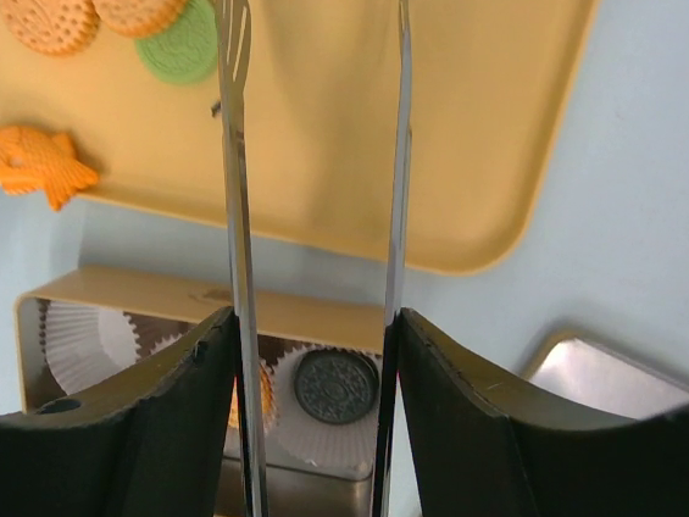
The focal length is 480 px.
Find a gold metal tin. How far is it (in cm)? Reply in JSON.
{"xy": [133, 288], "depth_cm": 24.7}
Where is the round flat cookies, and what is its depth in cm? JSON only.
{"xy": [48, 6], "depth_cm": 22.5}
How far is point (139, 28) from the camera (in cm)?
21.2
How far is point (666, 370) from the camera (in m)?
0.244
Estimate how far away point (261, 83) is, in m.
0.232
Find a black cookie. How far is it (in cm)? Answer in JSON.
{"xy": [335, 384], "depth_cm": 25.5}
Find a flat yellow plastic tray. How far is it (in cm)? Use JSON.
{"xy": [450, 111], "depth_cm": 22.4}
